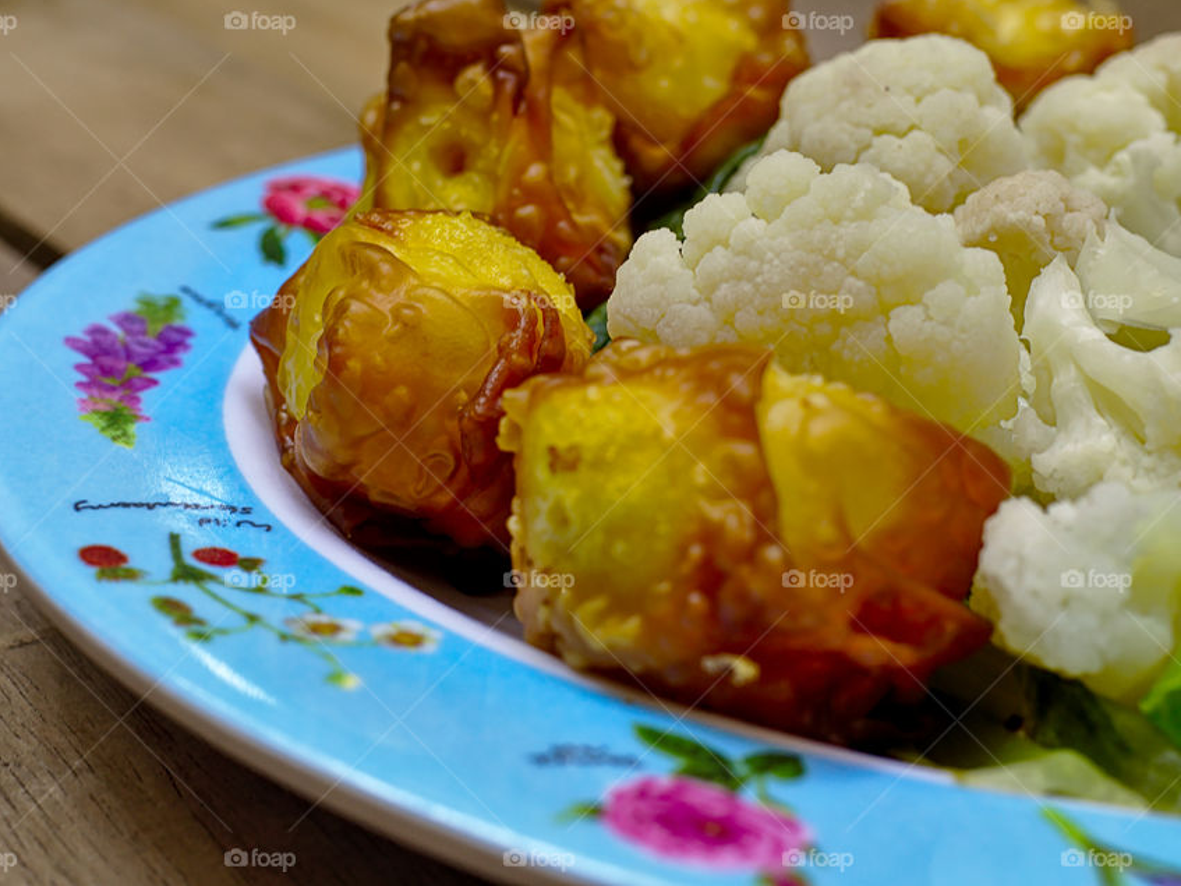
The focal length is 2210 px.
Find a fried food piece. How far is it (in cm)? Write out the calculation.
Position in the image: (745, 533)
Edges: (498, 441), (983, 621)
Size in the image = sqrt((983 - 498)^2 + (621 - 441)^2) = 517 px
Physical size ≈ 4.7 cm
Depth = focal length * physical size / size in the image = 2210 * 4.7 / 517 = 20.1 cm
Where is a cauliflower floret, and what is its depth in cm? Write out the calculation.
Position in the image: (835, 289)
Edges: (643, 236), (1019, 345)
Size in the image = sqrt((1019 - 643)^2 + (345 - 236)^2) = 391 px
Physical size ≈ 4.0 cm
Depth = focal length * physical size / size in the image = 2210 * 4.0 / 391 = 22.6 cm
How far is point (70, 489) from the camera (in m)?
0.224
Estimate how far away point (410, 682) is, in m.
0.198
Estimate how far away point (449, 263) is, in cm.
23.7
